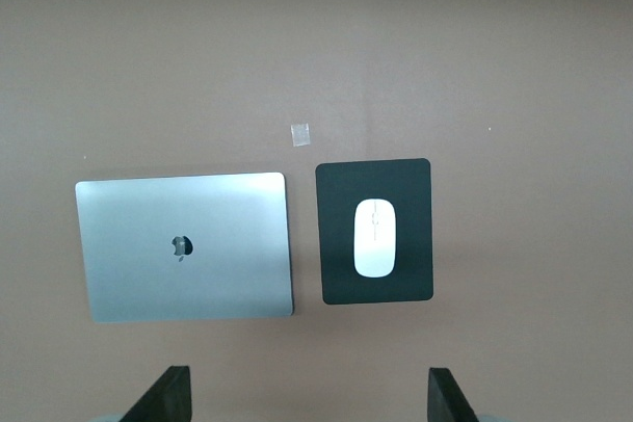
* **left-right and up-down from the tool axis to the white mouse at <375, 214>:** 7 cm right, 4 cm up
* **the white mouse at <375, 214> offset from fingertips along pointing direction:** 42 cm
